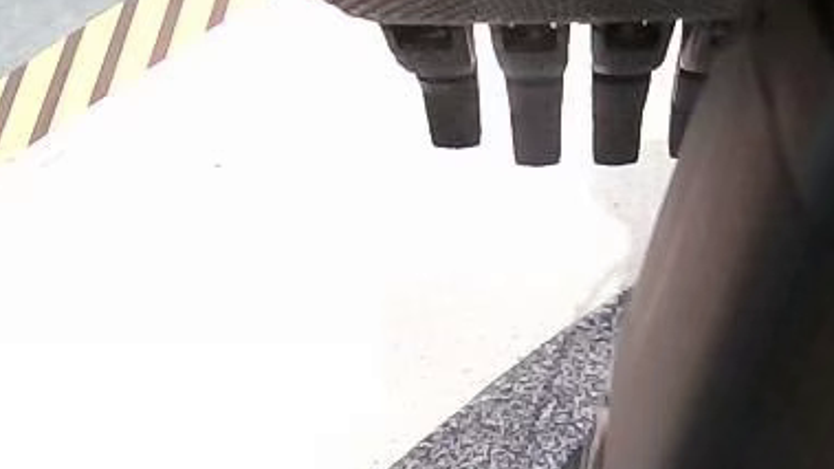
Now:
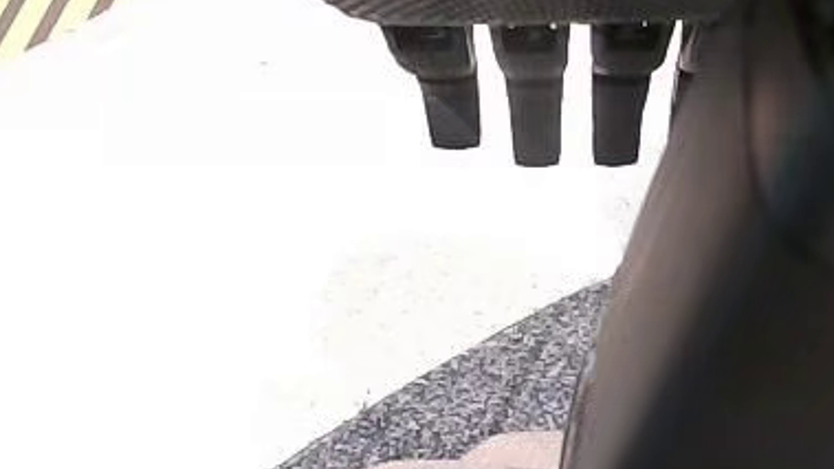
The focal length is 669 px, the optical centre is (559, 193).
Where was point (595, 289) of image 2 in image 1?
[571, 331]
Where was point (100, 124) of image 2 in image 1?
[65, 248]
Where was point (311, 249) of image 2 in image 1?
[299, 337]
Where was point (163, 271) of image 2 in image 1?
[155, 382]
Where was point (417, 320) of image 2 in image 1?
[411, 387]
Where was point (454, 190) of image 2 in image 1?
[426, 259]
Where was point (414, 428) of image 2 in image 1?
out of view
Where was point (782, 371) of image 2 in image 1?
on the gripper
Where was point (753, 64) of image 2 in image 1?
on the gripper
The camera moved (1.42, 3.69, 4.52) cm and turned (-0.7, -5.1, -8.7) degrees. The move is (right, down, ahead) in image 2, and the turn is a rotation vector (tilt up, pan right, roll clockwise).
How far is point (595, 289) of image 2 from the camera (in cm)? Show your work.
Match in image 1: (571, 331)
Lens distortion: small
Without the rotation = (571, 331) rotated by (0.7, 5.1, 8.7) degrees = (610, 328)
Disparity in y = 328 − 289 = 39 px
Pixels from centre = 328 − 193 = 135 px
Depth = (focal length × move down − pixels from centre × move ahead) ÷ disparity = (669 × 3.69 − 135 × 4.52) ÷ 39 = (2468.61 − 610.2) ÷ 39 = 1858.41 ÷ 39 = 47.7 cm
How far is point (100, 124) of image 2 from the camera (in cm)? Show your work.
Match in image 1: (65, 248)
Lens distortion: small
Without the rotation = (65, 248) rotated by (0.7, 5.1, 8.7) degrees = (150, 170)
Disparity in x = 150 − 100 = 50 px
Pixels from centre = 150 − 559 = -409 px
Depth = (focal length × move right − pixels from centre × move ahead) ÷ disparity = (669 × 1.42 − (-409) × 4.52) ÷ 50 = (949.98 − (-1848.68)) ÷ 50 = 2798.66 ÷ 50 = 56.0 cm
